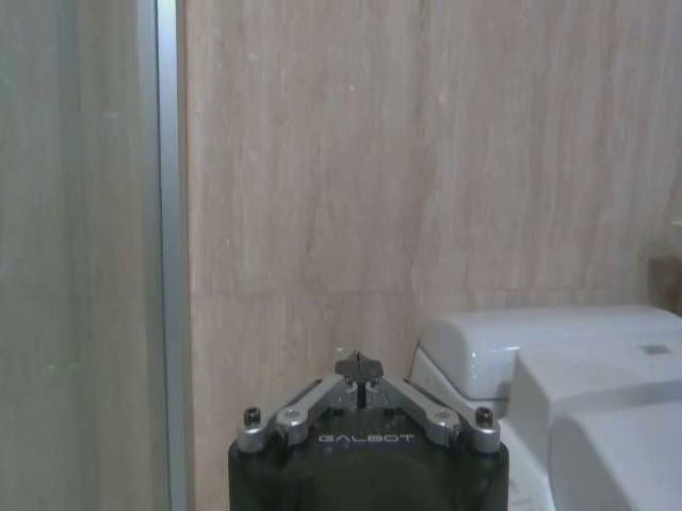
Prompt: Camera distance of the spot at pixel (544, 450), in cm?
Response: 36.1

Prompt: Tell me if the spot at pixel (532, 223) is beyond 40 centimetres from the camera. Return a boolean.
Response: true

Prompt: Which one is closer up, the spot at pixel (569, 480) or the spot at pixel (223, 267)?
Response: spot at pixel (569, 480)

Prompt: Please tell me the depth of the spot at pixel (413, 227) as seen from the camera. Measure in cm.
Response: 60.1

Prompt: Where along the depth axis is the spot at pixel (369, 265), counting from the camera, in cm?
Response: 58.7

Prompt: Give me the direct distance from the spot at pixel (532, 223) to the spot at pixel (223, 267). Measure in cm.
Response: 56.7

